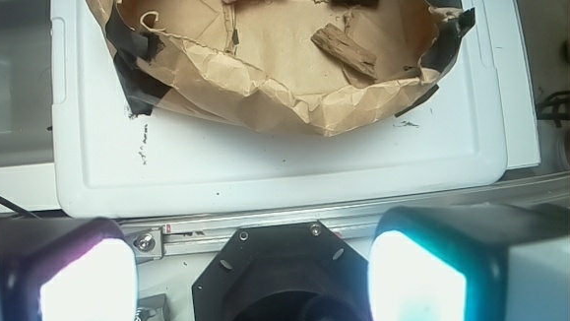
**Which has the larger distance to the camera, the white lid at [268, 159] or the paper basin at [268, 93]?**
white lid

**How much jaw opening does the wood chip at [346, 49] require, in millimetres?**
22

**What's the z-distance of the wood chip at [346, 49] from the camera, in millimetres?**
284

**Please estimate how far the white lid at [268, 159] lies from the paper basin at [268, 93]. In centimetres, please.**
12

